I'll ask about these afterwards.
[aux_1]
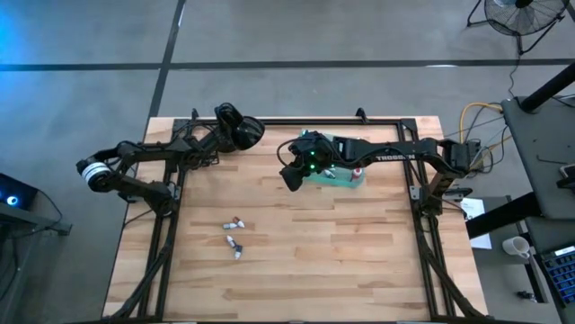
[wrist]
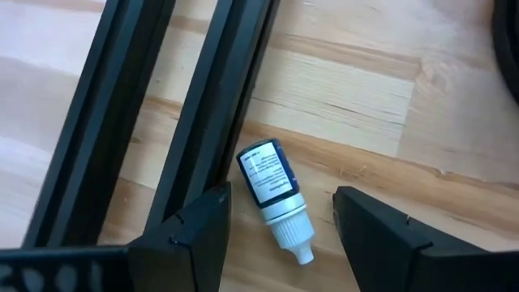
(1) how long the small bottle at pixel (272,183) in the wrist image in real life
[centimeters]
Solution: 5.1 centimetres
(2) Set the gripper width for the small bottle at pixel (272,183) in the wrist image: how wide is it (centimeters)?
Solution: 1.7 centimetres
